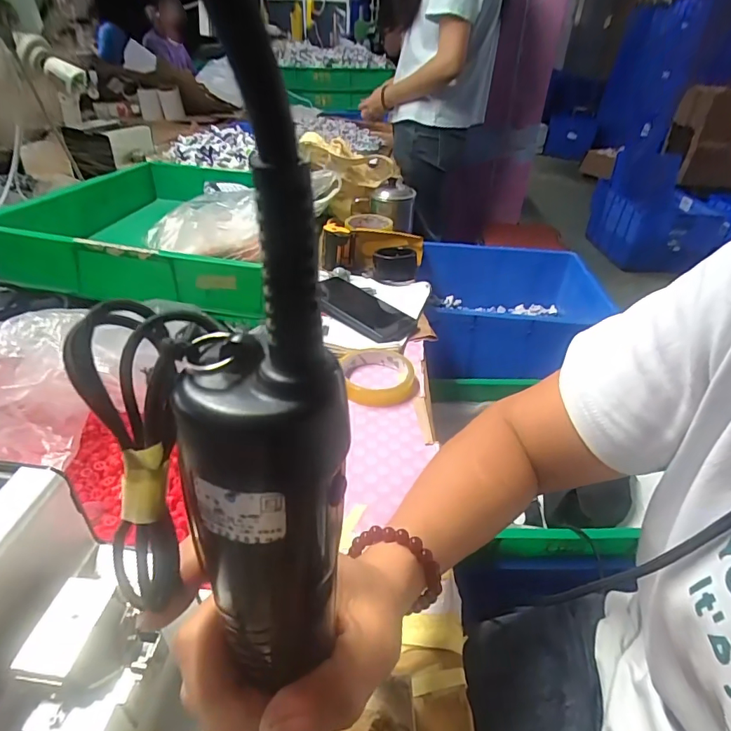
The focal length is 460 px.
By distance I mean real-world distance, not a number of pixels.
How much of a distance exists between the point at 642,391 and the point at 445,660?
213 mm

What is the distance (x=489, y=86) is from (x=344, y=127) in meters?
1.128

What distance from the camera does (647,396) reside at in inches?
10.37

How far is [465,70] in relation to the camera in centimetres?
154.3

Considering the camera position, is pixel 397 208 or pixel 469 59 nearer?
pixel 397 208

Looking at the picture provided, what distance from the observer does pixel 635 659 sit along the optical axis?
1.139 feet

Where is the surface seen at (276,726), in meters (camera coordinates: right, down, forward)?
(-0.027, 0.108, 0.139)

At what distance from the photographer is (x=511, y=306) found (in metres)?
1.534

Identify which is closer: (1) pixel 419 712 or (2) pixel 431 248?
(1) pixel 419 712

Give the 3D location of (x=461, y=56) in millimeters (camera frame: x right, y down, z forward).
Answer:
(313, -1002, 1505)

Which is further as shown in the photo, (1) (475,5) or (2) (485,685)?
(1) (475,5)

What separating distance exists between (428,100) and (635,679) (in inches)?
70.75

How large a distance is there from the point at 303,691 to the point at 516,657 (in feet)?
0.930

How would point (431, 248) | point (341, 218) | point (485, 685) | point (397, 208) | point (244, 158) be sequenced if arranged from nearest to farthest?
point (485, 685) → point (397, 208) → point (341, 218) → point (244, 158) → point (431, 248)

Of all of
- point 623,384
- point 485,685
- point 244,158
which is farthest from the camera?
point 244,158

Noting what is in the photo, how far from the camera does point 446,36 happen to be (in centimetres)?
139.9

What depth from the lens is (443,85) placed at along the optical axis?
162.0 cm

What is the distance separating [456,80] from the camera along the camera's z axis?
5.190 feet

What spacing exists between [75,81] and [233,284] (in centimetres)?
105.1

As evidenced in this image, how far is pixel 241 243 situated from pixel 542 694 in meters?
0.657

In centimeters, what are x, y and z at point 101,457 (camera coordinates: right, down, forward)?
(-23.5, 8.2, 41.3)

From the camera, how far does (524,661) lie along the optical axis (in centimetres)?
35.7

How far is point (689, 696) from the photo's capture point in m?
0.252
